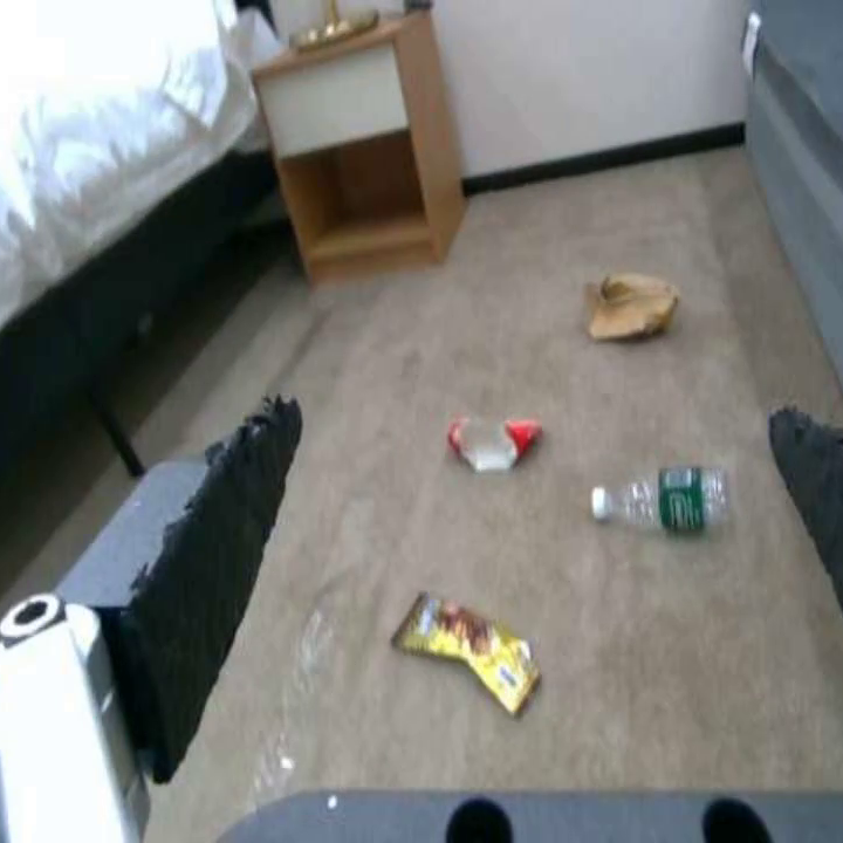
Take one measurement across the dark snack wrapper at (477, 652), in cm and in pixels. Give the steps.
Physical size ≈ 19.4 cm
Edge pixels: (408, 612), (535, 687)
Apparent size = √((535 − 408)² + (687 − 612)²) = 147 px
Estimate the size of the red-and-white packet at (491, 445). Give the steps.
Physical size ≈ 14.3 cm
Edge pixels: (450, 445), (534, 445)
Apparent size = 534 − 450 = 84 px
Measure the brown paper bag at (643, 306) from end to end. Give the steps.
Physical size ≈ 17.1 cm
Edge pixels: (587, 306), (676, 306)
Apparent size = 676 − 587 = 89 px
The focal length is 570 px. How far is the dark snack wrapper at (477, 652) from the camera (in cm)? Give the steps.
Distance = focal length × physical size / apparent size = 570 × 19.4 / 147 = 75.2 cm
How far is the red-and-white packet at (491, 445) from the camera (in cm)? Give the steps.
Distance = focal length × physical size / apparent size = 570 × 14.3 / 84 = 97.0 cm
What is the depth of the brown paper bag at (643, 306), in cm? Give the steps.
Distance = focal length × physical size / apparent size = 570 × 17.1 / 89 = 109.5 cm
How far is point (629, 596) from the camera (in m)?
0.720
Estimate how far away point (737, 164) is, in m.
1.545
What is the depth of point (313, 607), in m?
0.824
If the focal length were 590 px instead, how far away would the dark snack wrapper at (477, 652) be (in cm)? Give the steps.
Distance = focal length × physical size / apparent size = 590 × 19.4 / 147 = 77.9 cm
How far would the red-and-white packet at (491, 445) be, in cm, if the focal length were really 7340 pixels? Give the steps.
Distance = focal length × physical size / apparent size = 7340 × 14.3 / 84 = 1249.5 cm
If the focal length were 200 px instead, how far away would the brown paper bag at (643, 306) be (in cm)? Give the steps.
Distance = focal length × physical size / apparent size = 200 × 17.1 / 89 = 38.4 cm
